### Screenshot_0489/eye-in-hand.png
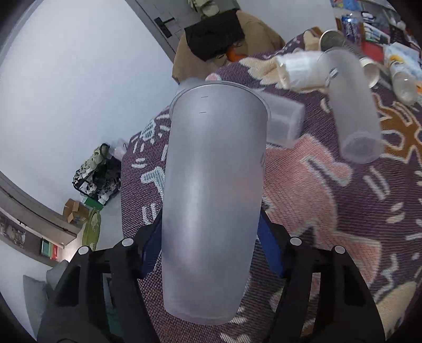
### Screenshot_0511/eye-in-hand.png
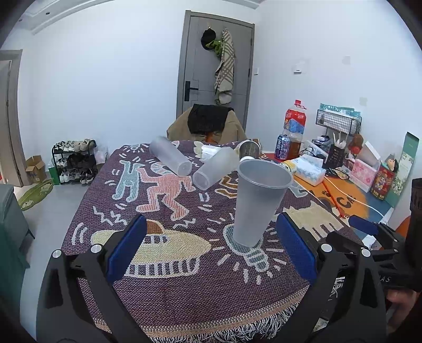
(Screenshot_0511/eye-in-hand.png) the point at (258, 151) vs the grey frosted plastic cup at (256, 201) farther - the point at (258, 151)
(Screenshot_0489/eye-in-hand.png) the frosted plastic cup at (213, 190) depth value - 8.6 centimeters
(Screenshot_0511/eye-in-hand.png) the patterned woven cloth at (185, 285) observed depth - 19.8 centimeters
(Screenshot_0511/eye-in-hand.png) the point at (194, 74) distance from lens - 161.4 centimeters
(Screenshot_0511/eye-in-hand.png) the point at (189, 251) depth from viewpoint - 26.0 centimeters
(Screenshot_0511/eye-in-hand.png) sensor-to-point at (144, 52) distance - 133.6 centimeters
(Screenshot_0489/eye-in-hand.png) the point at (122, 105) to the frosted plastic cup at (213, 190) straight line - 158.3 centimeters
